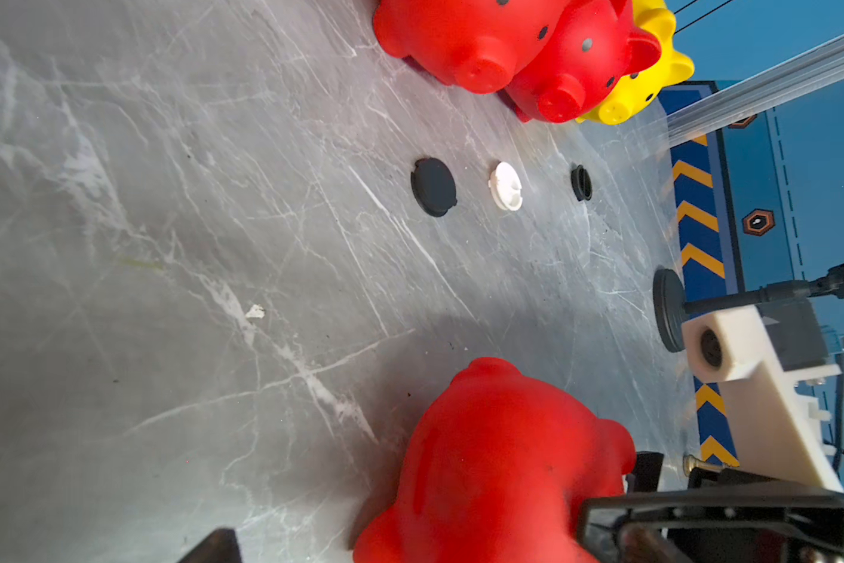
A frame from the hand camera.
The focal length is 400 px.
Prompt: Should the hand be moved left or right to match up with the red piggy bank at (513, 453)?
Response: right

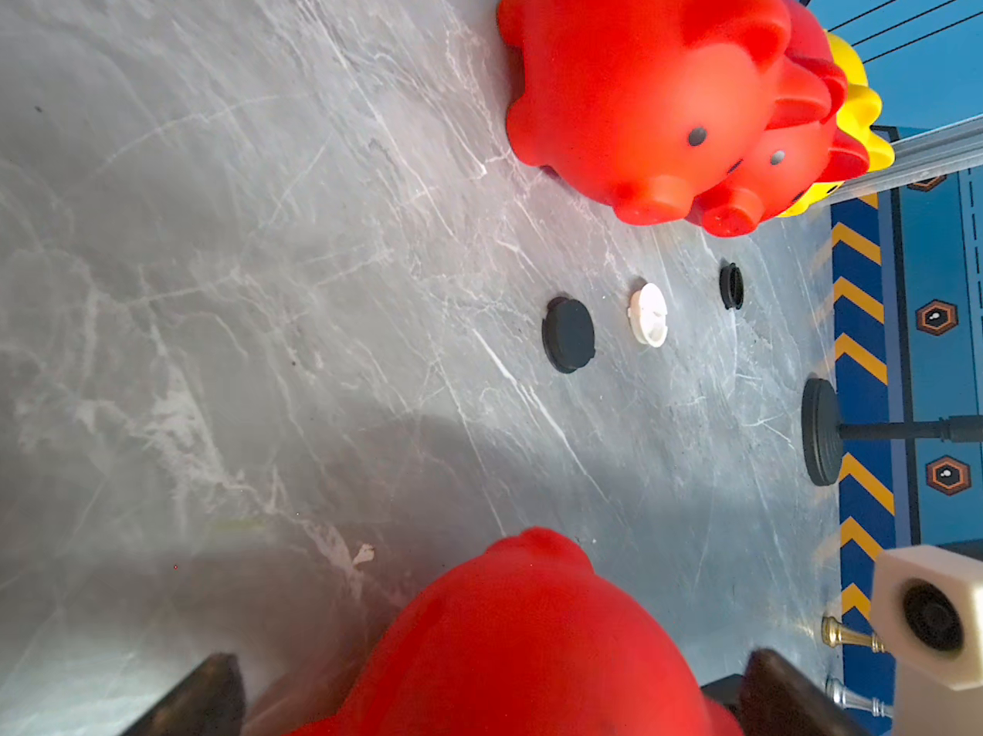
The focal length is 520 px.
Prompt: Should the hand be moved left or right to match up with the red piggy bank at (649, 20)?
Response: right

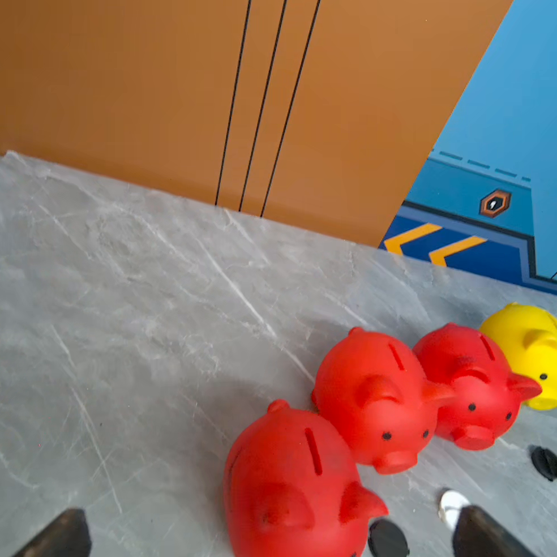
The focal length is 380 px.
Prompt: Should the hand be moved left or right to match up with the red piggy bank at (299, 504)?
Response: right

